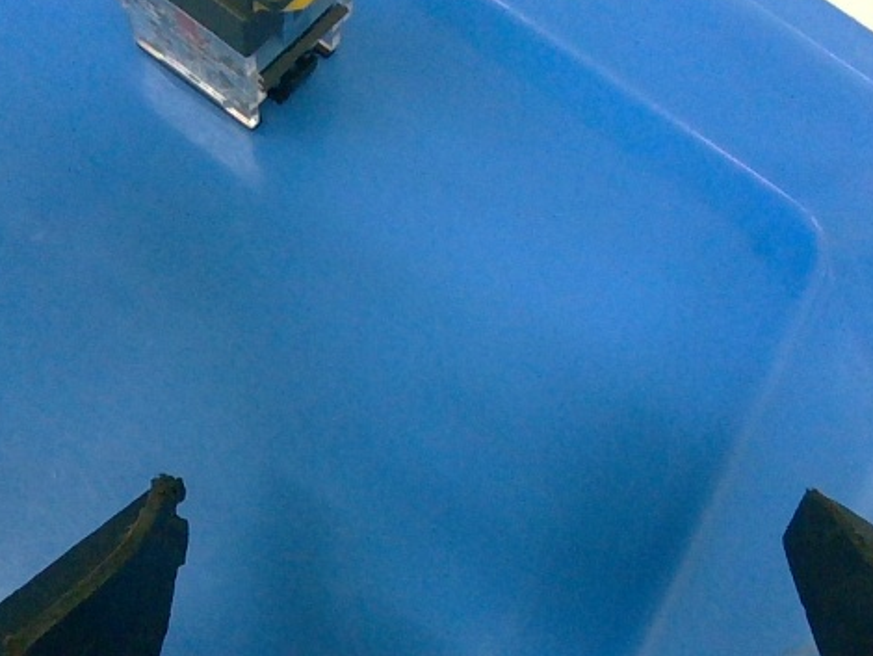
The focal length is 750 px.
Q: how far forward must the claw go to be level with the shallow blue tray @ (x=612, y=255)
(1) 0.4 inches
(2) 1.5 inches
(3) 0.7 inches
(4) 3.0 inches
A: 4
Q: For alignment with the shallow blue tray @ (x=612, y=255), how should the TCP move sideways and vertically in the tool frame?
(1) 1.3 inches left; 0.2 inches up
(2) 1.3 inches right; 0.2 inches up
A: 2
